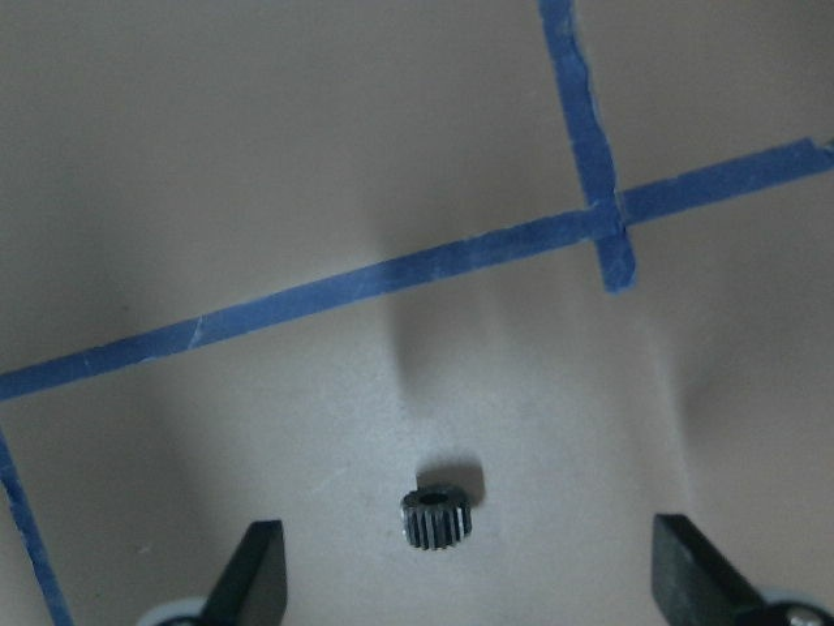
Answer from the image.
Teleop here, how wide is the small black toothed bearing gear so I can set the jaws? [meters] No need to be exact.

Roughly 0.02 metres.

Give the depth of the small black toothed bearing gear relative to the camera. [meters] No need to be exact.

Roughly 0.19 metres.

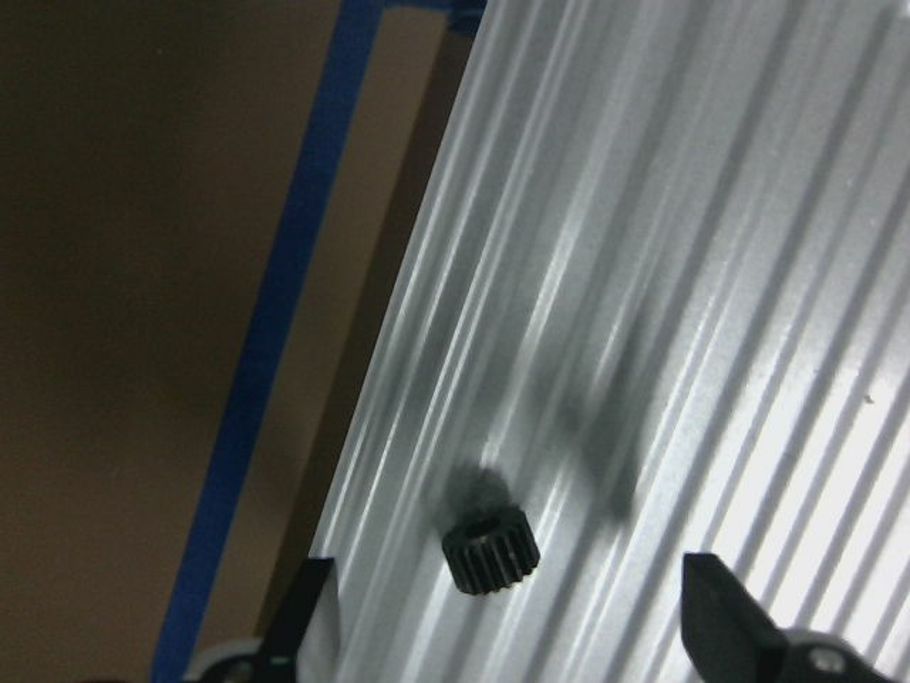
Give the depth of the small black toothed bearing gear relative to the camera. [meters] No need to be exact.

Roughly 0.15 metres.

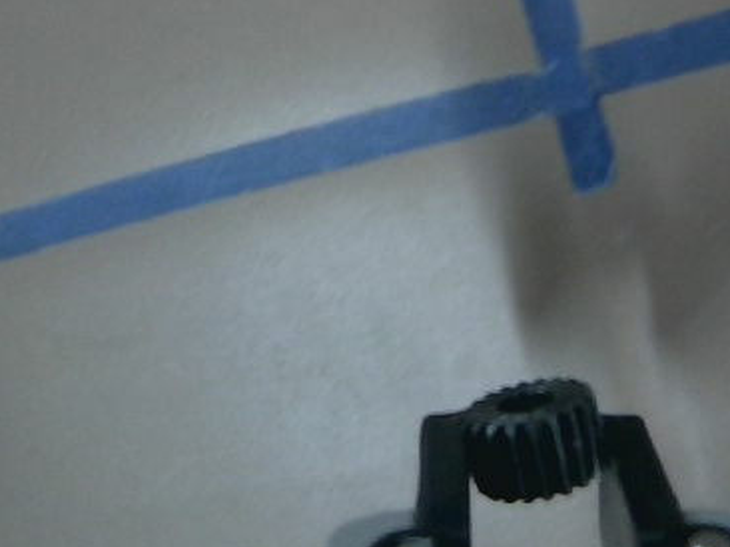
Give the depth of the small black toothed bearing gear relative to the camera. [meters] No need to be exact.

Roughly 0.14 metres.

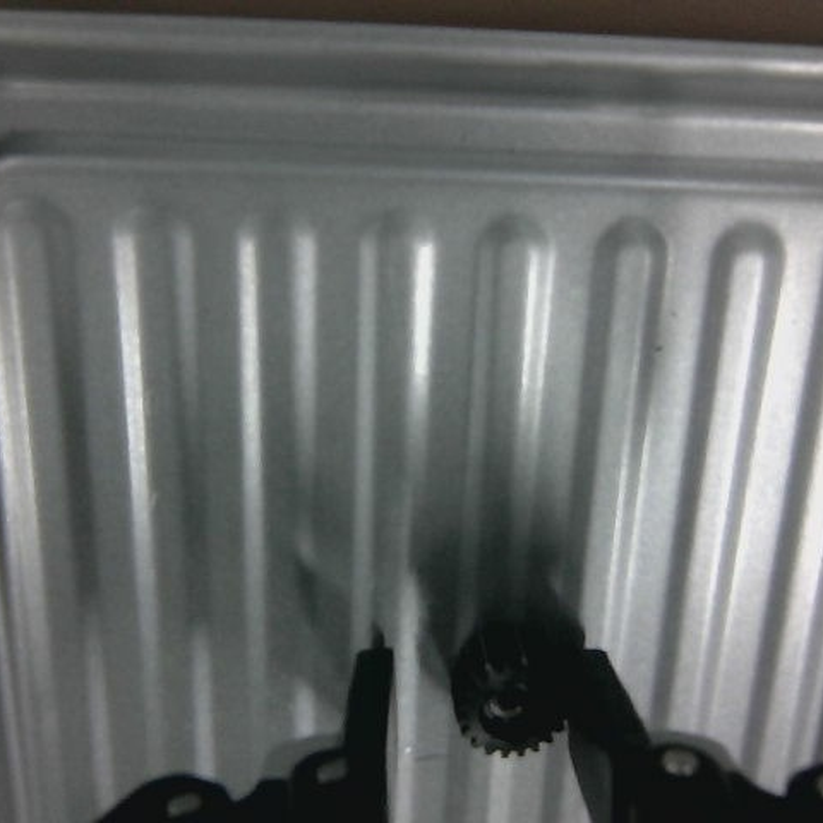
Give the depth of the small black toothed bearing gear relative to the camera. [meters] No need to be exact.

Roughly 0.14 metres.

